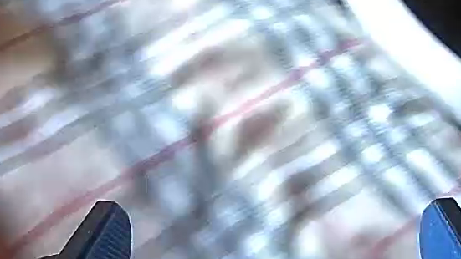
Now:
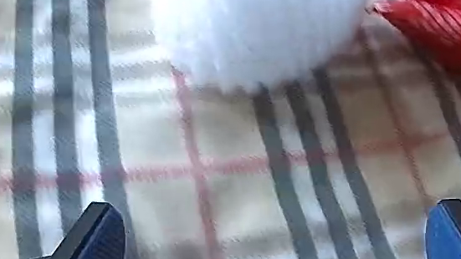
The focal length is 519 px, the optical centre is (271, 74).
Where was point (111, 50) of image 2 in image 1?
out of view
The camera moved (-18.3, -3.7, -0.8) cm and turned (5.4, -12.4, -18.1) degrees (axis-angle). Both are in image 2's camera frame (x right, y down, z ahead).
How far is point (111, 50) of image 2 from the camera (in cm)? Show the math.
In image 1: out of view, so can't triangulate
Depth ≈ 16.6 cm
